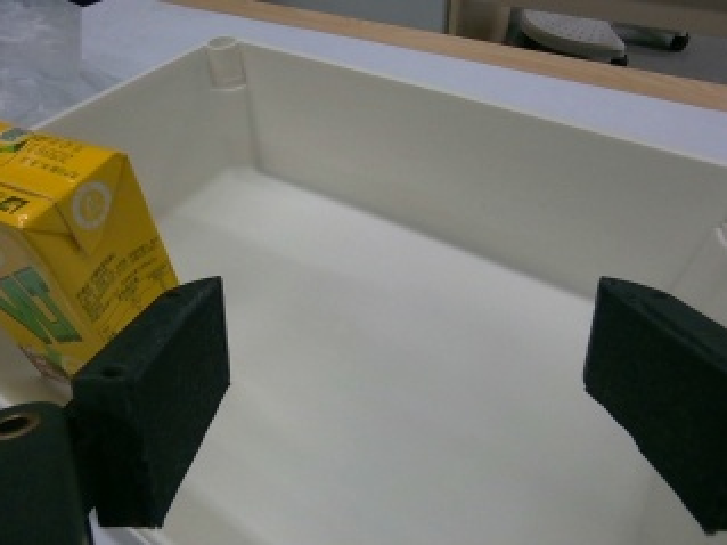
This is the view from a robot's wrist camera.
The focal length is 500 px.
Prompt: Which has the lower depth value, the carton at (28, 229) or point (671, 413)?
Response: point (671, 413)

